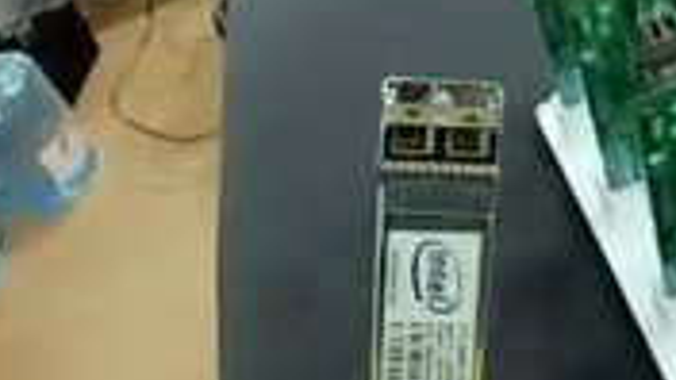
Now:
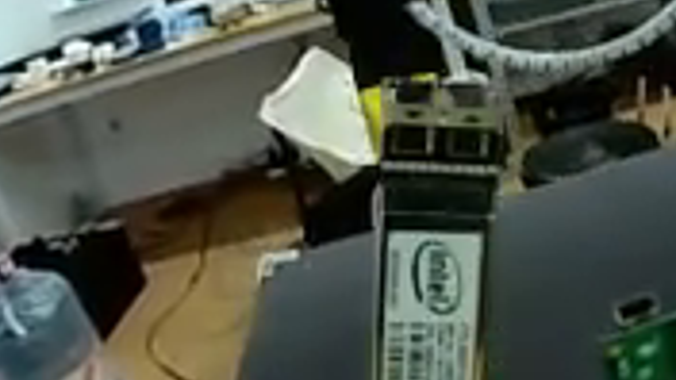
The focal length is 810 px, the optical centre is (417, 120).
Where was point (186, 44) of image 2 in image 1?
out of view
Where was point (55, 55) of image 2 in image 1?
out of view
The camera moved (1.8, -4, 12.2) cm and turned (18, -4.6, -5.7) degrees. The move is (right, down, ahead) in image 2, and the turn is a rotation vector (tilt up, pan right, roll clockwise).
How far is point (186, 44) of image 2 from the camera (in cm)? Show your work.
Same point in image 1: out of view, so can't triangulate
Depth ~ 243.6 cm
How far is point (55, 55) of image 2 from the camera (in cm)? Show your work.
Same point in image 1: out of view, so can't triangulate
Depth ~ 269.6 cm
